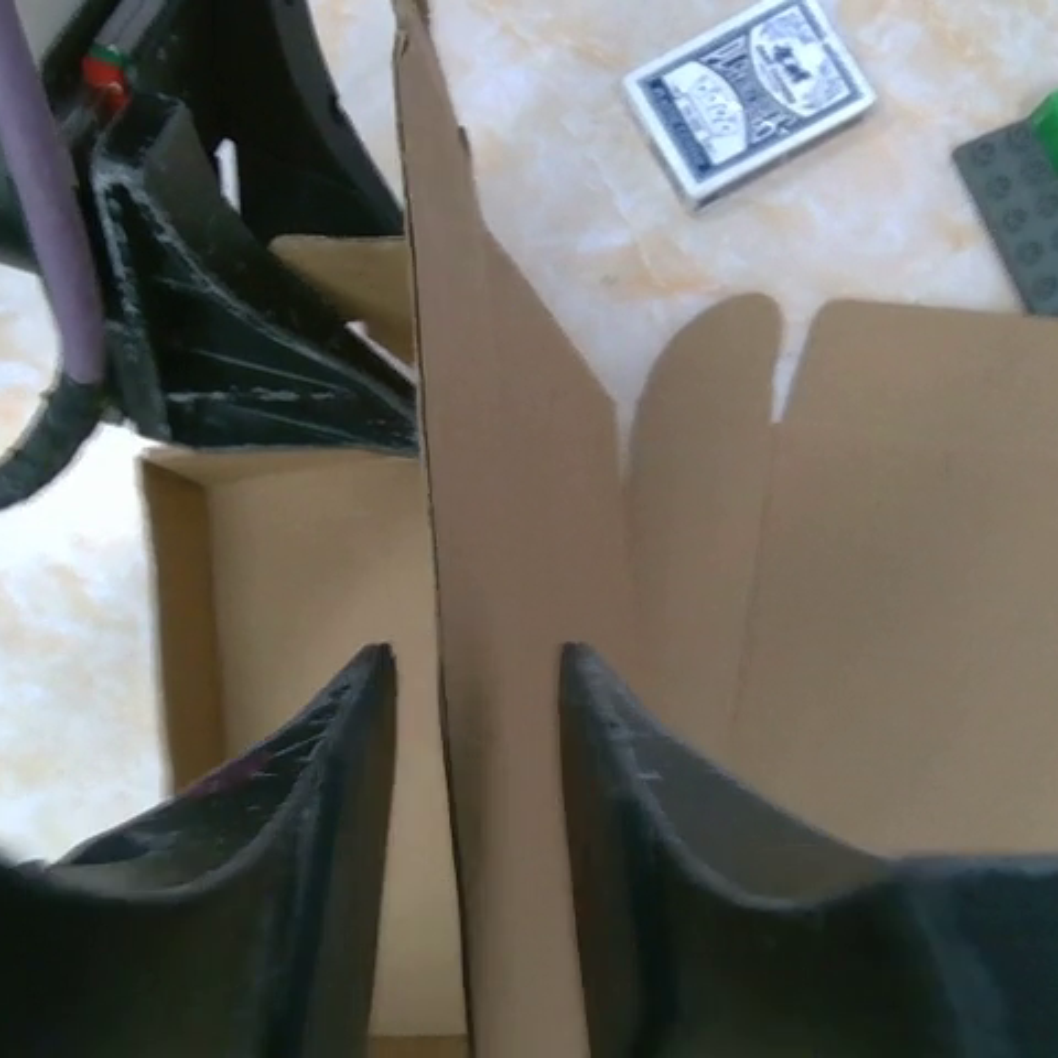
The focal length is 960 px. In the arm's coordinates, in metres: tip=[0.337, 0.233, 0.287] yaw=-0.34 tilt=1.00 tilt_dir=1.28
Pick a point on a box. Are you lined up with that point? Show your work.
Box: at (1019, 640)
Going straight down, the gripper lands at: (537, 662)
Error right in the picture ≈ 0.200 m
Error up in the picture ≈ 0.009 m
Picture right, in the arm's axes = (cos(yaw), sin(yaw)) = (cos(-0.34), sin(-0.34)) = (0.943, -0.333)
Picture up, in the arm's axes = (-sin(yaw), cos(yaw)) = (0.333, 0.943)
Move = error right · picture right + error up · picture up = 0.200 · (0.943, -0.333) + 0.009 · (0.333, 0.943) = (0.192, -0.058) m
Target = tip + move = (0.337, 0.233) + (0.192, -0.058) = (0.529, 0.175) m
Length of the move = √(0.192² + (-0.058)²) = 0.201 m
Lined up (within 0.02 m)? 0.201 ≥ 0.02, so no
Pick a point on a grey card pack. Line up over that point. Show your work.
Grey card pack: at (759, 87)
Going straight down, the gripper lands at: (537, 662)
Error right in the picture ≈ 0.098 m
Error up in the picture ≈ 0.247 m
Picture right, in the arm's axes = (cos(yaw), sin(yaw)) = (cos(-0.34), sin(-0.34)) = (0.943, -0.333)
Picture up, in the arm's axes = (-sin(yaw), cos(yaw)) = (0.333, 0.943)
Move = error right · picture right + error up · picture up = 0.098 · (0.943, -0.333) + 0.247 · (0.333, 0.943) = (0.175, 0.200) m
Target = tip + move = (0.337, 0.233) + (0.175, 0.200) = (0.512, 0.433) m
Length of the move = √(0.175² + 0.200²) = 0.266 m
Lined up before moving (within 0.02 m)? 0.266 ≥ 0.02, so no
